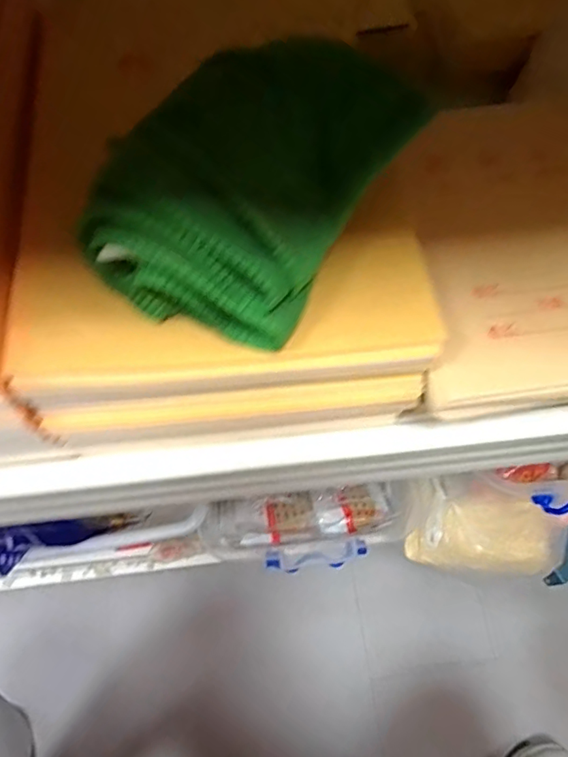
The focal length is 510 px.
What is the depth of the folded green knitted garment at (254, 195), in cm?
21.7
